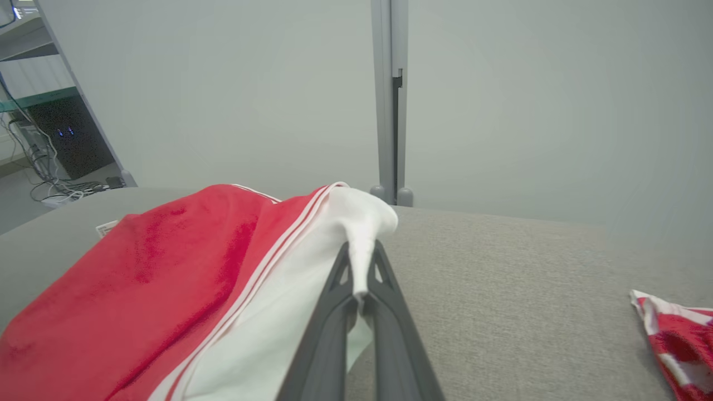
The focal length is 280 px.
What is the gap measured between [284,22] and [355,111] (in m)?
0.232

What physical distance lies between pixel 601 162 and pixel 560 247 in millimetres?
387

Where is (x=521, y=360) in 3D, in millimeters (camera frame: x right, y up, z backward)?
(109, -91, -178)

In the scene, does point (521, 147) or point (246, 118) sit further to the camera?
point (246, 118)

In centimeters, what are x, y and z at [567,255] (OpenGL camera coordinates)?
(21.0, -3.3, -26.8)

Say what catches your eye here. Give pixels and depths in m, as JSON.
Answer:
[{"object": "grey post", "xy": [390, 100], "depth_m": 0.602}]

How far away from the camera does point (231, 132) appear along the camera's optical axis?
76.9cm

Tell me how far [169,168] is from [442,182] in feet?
2.925

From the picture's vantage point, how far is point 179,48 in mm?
674

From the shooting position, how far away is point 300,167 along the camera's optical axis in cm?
76.4

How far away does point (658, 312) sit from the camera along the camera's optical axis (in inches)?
7.09

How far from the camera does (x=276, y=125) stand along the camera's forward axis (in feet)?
2.340

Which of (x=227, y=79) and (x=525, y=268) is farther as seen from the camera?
(x=227, y=79)

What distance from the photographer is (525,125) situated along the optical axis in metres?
0.533

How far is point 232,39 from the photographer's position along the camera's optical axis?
2.048 feet

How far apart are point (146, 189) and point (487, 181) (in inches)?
28.05

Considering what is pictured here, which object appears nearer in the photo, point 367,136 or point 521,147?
point 521,147

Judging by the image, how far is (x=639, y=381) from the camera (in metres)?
0.159
